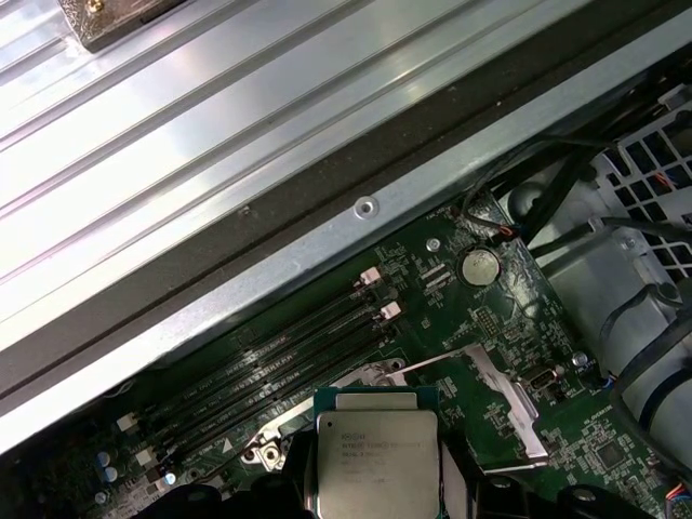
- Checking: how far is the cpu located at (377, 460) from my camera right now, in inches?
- Approx. 5.8 inches
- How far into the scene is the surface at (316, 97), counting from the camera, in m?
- Approx. 0.257 metres
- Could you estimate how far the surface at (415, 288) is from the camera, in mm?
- Approx. 237 millimetres
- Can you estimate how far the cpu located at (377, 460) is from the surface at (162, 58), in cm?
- Approx. 25.7 centimetres
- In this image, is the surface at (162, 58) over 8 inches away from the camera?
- Yes
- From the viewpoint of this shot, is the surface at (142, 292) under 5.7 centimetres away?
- No
